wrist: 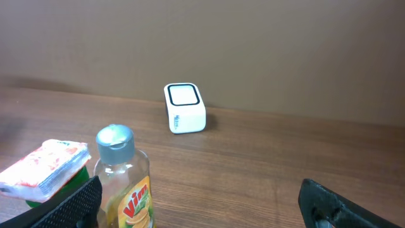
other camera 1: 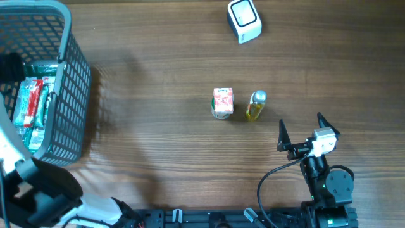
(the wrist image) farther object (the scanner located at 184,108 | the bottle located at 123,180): scanner
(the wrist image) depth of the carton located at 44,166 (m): 0.213
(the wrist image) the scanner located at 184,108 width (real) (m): 0.091
